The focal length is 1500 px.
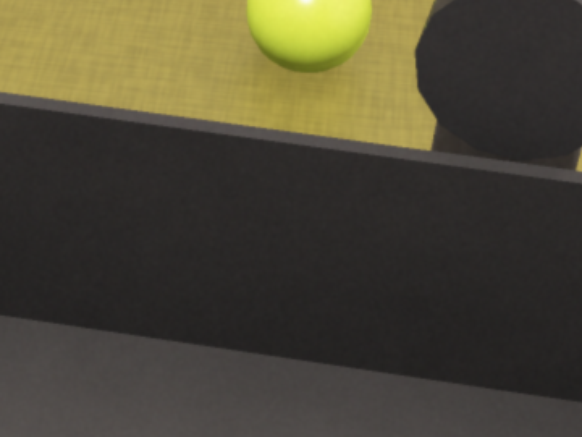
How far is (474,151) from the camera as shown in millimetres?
609

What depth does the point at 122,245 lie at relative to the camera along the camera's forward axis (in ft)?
2.008

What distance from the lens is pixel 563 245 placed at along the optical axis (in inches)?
23.02

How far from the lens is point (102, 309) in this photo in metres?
0.639

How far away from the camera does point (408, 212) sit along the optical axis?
583 millimetres

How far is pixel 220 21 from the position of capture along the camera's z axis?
2.730 ft

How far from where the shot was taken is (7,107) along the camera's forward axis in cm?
57.2
